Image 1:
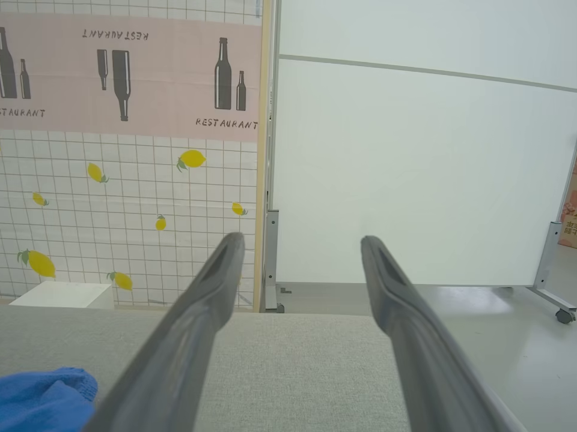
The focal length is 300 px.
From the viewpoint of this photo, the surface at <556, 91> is 1.069 m away.
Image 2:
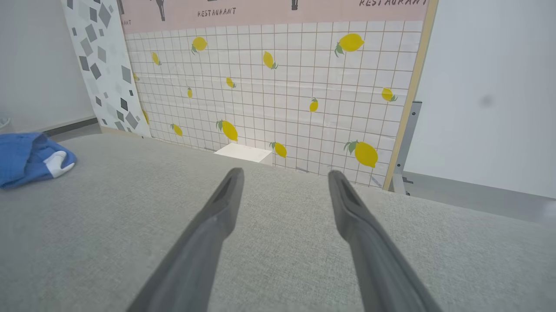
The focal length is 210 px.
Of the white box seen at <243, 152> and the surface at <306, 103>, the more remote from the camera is the white box seen at <243, 152>.
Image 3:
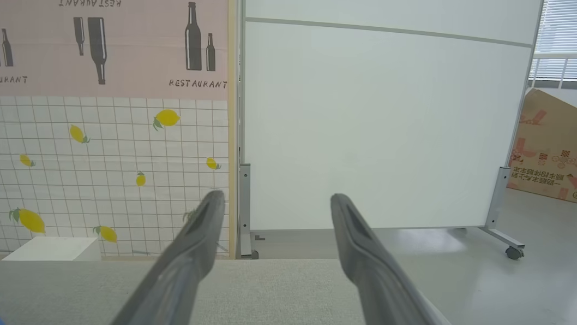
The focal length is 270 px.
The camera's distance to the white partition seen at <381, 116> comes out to 1.132 m.
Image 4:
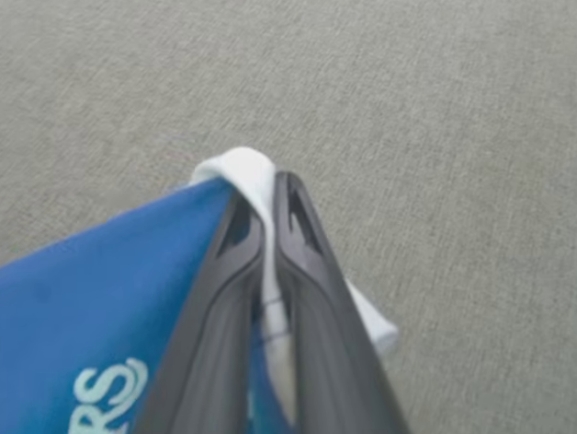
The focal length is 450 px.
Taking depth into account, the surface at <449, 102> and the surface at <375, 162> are 0.056 m apart.
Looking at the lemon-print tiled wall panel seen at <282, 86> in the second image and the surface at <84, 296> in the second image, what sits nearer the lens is the surface at <84, 296> in the second image.
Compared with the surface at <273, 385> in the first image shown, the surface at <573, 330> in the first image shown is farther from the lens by 0.902 m.
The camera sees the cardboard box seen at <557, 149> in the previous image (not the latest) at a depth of 2.381 m.
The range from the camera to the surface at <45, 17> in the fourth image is 0.239 m.
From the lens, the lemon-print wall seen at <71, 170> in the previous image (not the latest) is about 0.808 m away.
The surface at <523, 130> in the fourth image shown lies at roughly 0.224 m from the camera.
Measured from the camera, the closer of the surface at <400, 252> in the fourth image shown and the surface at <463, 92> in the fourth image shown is the surface at <400, 252> in the fourth image shown.
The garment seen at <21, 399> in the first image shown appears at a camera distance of 0.238 m.
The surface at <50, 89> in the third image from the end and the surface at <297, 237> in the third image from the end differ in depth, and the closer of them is the surface at <297, 237> in the third image from the end.
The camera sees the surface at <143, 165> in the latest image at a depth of 0.196 m.
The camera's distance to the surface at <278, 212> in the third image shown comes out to 1.148 m.
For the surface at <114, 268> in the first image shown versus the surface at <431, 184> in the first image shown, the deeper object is the surface at <431, 184> in the first image shown.
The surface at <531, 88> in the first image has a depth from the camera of 1.059 m.
